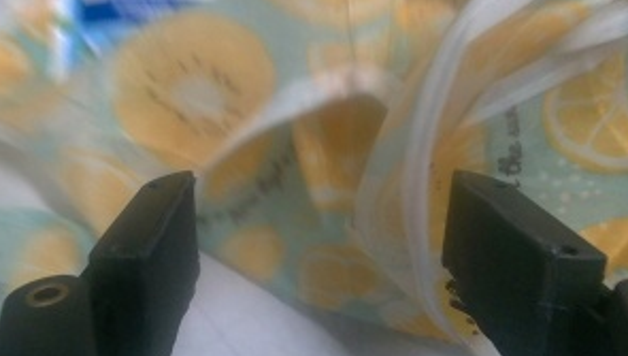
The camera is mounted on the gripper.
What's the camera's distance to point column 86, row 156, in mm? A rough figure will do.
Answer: 152mm.
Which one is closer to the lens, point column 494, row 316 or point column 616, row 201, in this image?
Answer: Point column 494, row 316.
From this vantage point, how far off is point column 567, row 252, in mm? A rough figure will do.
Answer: 70mm.
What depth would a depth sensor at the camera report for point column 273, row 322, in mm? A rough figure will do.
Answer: 141mm.
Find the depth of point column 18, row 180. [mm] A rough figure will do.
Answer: 154mm.
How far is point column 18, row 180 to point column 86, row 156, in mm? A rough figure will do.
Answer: 27mm.
